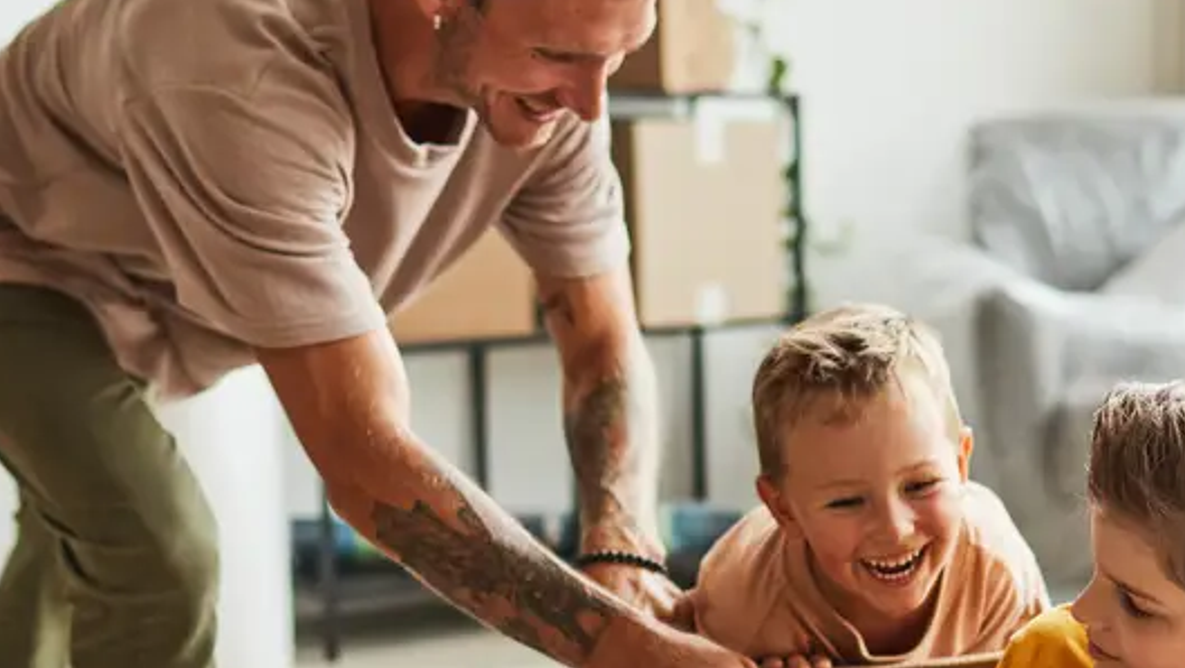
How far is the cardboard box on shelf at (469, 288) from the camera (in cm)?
416.4
